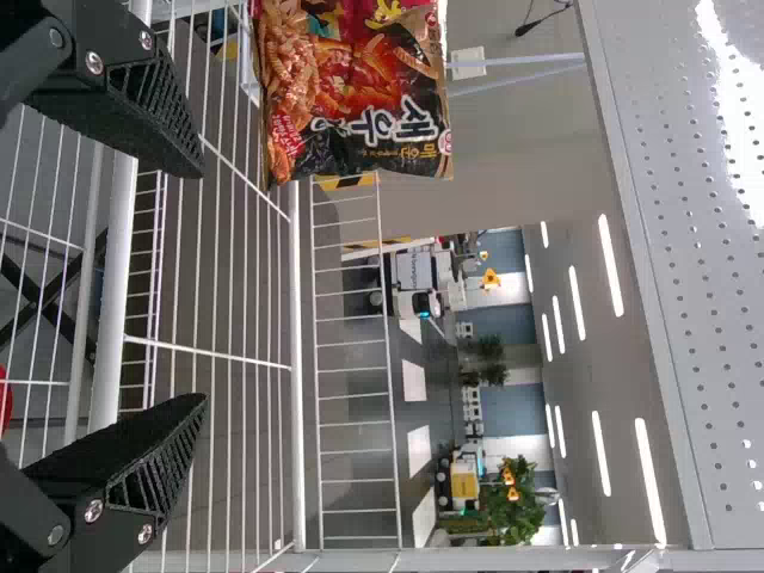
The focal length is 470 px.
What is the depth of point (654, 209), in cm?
44.9
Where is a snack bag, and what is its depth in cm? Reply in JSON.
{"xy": [351, 71], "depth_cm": 46.8}
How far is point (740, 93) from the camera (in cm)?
46.4
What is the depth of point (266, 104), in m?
0.459
